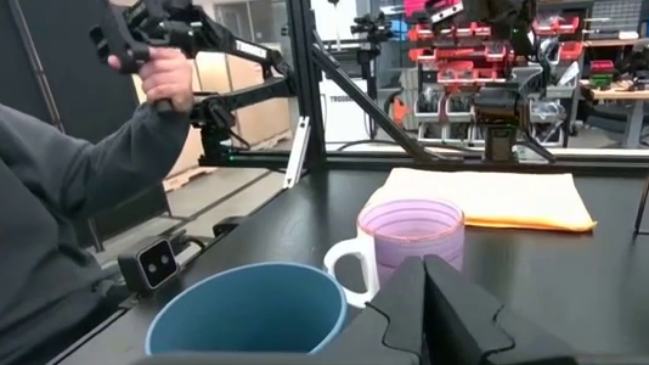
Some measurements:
[request] Would shifting the teal cup at pixel (246, 312) a little to the right in the picture bring it closer to the mug at pixel (410, 241) there?
[reply] yes
[request] After mirroring the image horizontally, which of the two has the larger x coordinate, the teal cup at pixel (246, 312) or the mug at pixel (410, 241)?
[reply] the teal cup
